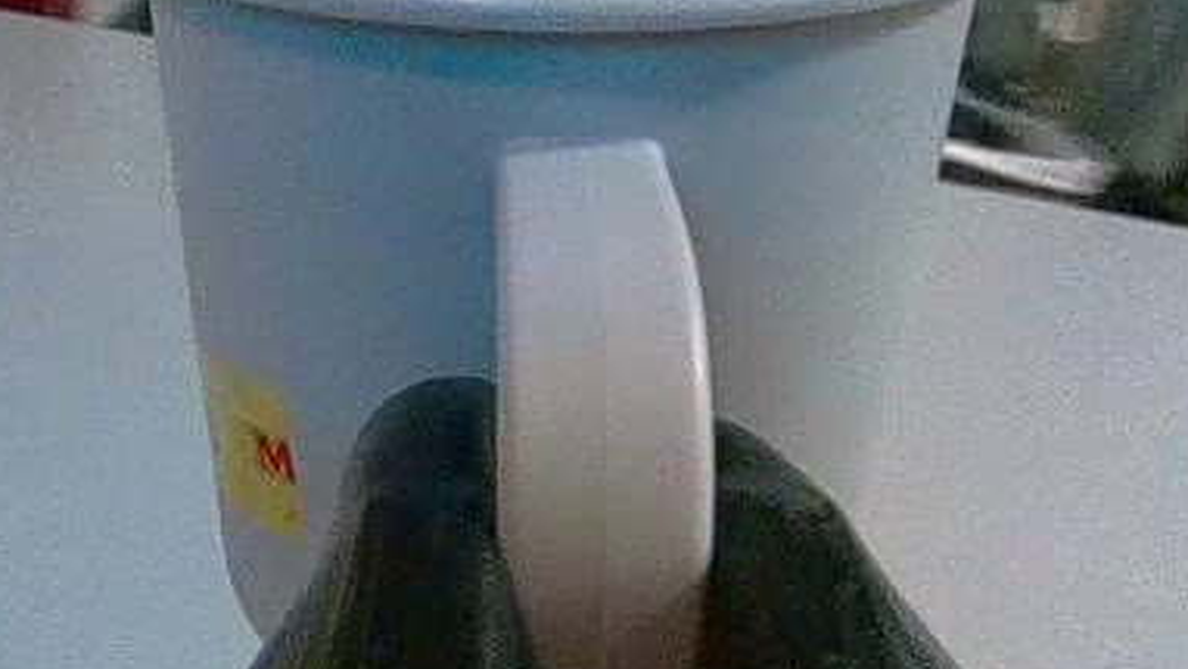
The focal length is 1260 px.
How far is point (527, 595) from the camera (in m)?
0.07
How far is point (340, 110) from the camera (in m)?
0.10
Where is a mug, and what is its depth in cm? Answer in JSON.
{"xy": [570, 122], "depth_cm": 9.3}
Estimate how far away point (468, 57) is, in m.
0.09
